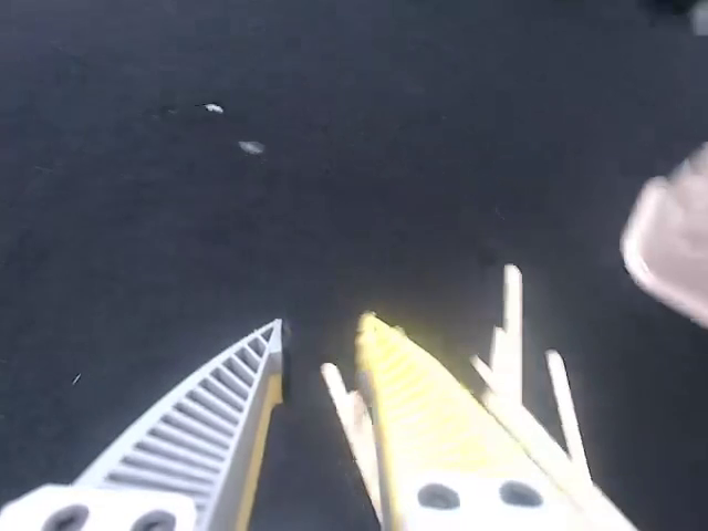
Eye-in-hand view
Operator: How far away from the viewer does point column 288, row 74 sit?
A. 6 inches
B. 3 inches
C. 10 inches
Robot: C
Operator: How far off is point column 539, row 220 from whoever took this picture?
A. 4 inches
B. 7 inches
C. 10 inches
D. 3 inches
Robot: C
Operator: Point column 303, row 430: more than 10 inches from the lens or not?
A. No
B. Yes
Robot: A
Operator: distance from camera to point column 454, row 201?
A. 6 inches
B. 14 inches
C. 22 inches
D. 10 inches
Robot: D
